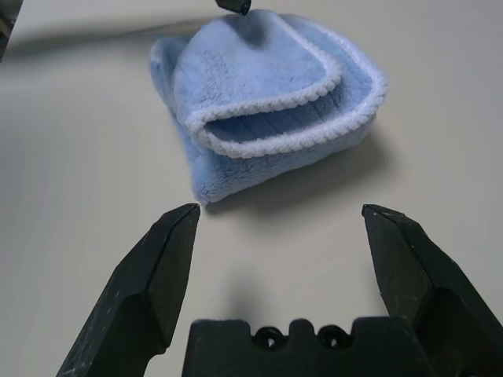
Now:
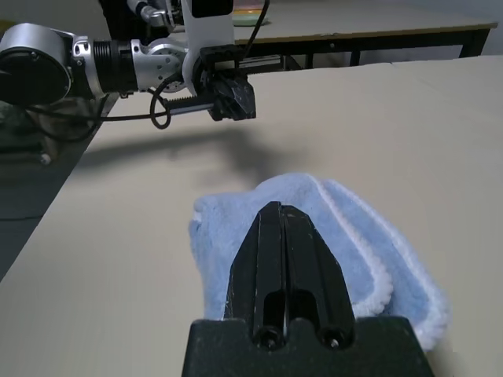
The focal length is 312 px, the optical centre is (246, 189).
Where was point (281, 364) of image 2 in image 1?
on the gripper
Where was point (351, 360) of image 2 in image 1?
on the gripper
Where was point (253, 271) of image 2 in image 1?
on the gripper
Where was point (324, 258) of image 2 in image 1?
on the gripper
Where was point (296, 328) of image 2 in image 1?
on the gripper
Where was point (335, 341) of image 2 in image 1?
on the gripper
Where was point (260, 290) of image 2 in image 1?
on the gripper
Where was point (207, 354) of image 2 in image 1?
on the gripper
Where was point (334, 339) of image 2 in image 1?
on the gripper
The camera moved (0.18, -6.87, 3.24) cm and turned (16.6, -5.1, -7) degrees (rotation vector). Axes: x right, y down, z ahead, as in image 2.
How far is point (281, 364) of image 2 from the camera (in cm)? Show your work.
Match in image 1: it moves with the camera, so can't triangulate
Depth ≈ 5.9 cm
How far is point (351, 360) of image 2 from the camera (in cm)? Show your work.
Match in image 1: it moves with the camera, so can't triangulate
Depth ≈ 6.0 cm
